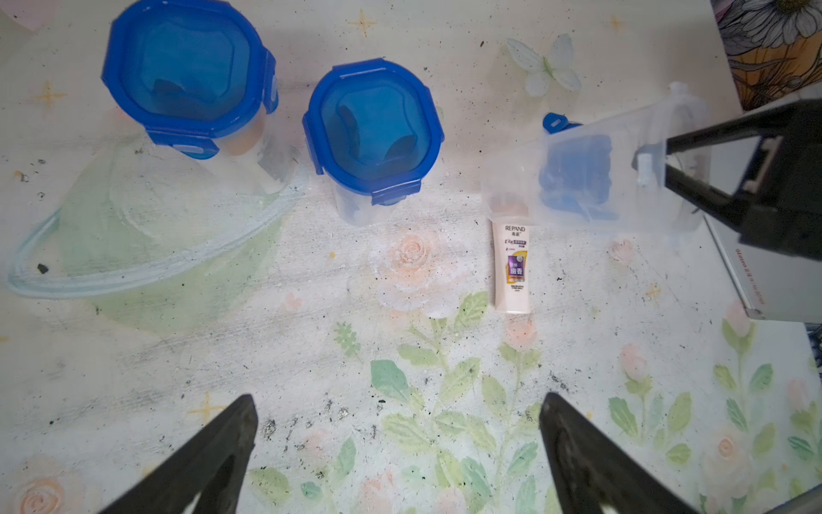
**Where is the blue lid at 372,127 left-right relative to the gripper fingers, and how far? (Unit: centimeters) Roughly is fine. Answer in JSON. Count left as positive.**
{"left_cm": 2}

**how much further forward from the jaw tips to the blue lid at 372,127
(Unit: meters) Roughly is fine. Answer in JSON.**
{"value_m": 0.13}

